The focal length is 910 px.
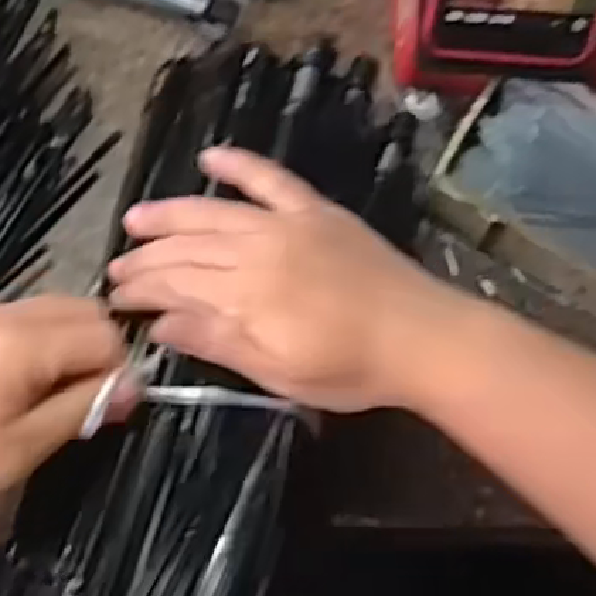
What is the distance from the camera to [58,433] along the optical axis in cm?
33.0

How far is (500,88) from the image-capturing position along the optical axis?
0.487 meters

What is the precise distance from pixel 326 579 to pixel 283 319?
0.355 meters

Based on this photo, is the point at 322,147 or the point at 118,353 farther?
the point at 322,147

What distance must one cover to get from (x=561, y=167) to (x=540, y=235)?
3.5 cm

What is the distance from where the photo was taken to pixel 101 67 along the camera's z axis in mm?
506

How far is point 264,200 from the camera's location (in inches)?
15.07

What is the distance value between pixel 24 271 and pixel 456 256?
22.2cm

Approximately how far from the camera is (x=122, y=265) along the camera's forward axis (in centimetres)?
39.5

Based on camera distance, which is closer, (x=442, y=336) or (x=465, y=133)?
(x=442, y=336)

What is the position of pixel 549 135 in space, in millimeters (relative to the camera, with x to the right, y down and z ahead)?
(120, -77, 472)

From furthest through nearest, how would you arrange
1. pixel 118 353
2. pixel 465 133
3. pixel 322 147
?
pixel 465 133 > pixel 322 147 > pixel 118 353

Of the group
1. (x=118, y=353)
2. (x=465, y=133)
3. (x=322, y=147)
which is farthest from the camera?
(x=465, y=133)

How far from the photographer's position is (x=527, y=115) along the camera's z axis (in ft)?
1.568

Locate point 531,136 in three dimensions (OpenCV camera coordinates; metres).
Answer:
(0.112, -0.077, 0.472)

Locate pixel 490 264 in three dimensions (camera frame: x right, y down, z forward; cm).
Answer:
(9.7, -1.6, 48.4)

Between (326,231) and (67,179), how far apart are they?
18.4 cm

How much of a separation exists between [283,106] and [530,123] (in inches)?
5.28

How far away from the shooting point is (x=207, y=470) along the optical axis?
35.5 centimetres

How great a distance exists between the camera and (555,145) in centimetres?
46.9

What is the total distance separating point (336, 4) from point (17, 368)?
1.014 feet

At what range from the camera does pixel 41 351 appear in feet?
1.067
